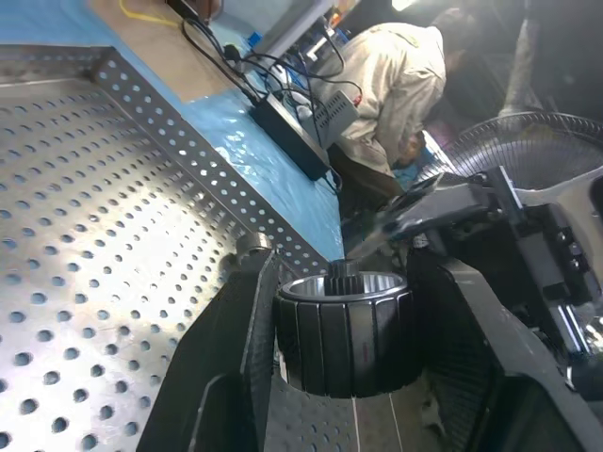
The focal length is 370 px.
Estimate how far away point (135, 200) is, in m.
0.289
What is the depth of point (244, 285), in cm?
8.3
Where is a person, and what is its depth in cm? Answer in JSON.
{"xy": [396, 86], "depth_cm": 130.1}
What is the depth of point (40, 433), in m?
0.147
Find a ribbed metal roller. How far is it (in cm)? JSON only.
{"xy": [343, 330], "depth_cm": 8.3}
